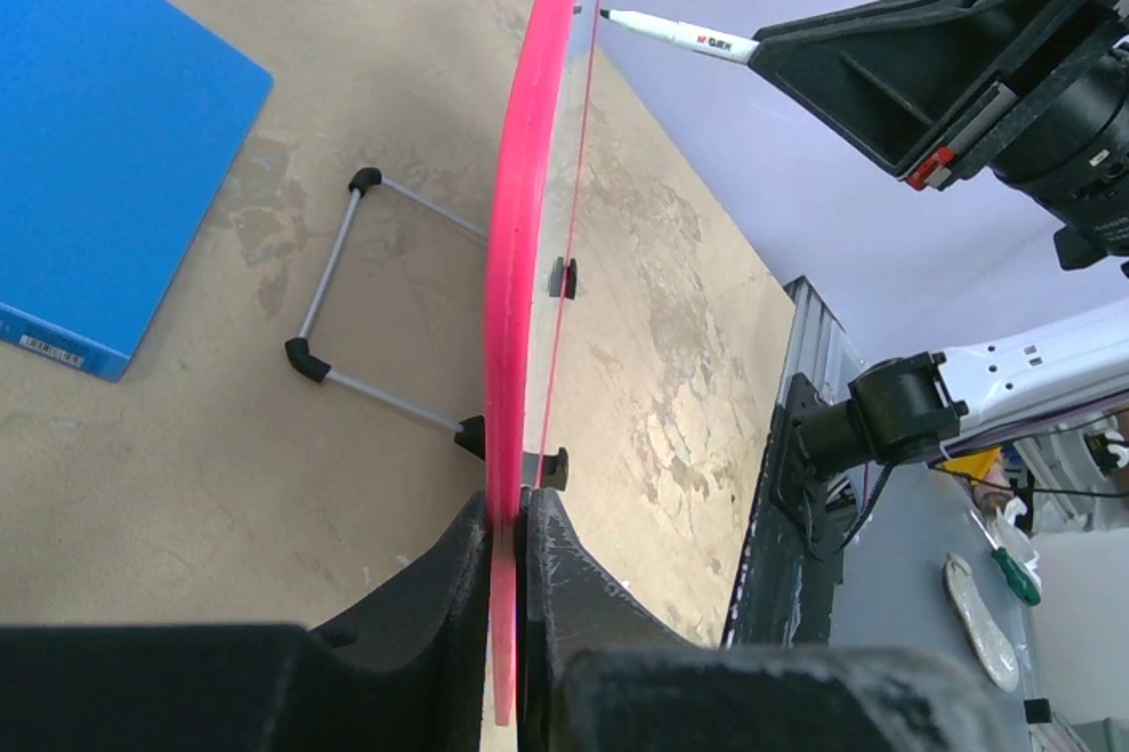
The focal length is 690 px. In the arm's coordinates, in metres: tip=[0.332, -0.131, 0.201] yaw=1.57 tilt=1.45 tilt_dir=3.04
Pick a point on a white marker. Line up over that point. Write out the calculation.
White marker: pixel (725, 47)
Going straight down, the gripper lands at: (228, 656)
Offset right in the picture: about 0.078 m
Offset up in the picture: about 0.222 m
Picture right, in the arm's axes = (cos(yaw), sin(yaw)) = (cos(1.57), sin(1.57)) = (0.001, 1.000)
Picture up, in the arm's axes = (-sin(yaw), cos(yaw)) = (-1.000, 0.001)
Move = offset right * picture right + offset up * picture up = 0.078 * (0.001, 1.000) + 0.222 * (-1.000, 0.001) = (-0.222, 0.078) m
Target = tip + move = (0.332, -0.131) + (-0.222, 0.078) = (0.110, -0.053) m
Length of the move = sqrt((-0.222)^2 + 0.078^2) = 0.235 m
Lined up before moving (within 0.02 m)? 0.235 >= 0.02, so no
